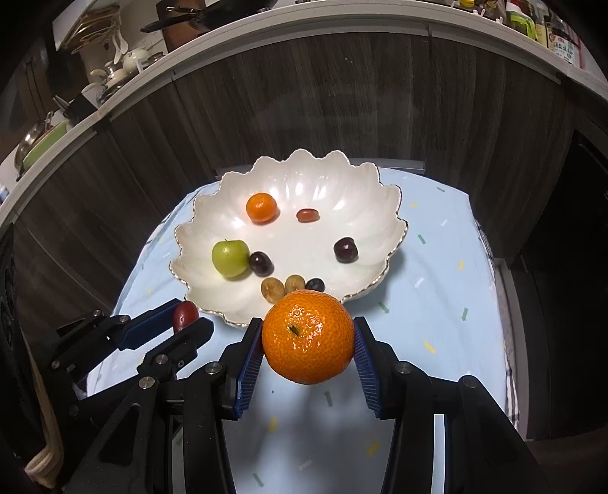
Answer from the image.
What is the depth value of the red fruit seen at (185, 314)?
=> Estimated at 13.8 cm.
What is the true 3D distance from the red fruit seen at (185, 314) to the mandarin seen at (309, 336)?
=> I get 9.3 cm.
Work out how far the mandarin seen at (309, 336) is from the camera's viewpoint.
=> Roughly 9.4 cm from the viewpoint.
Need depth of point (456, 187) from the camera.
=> Somewhere near 49.5 cm.
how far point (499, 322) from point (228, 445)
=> Looks like 30.9 cm.
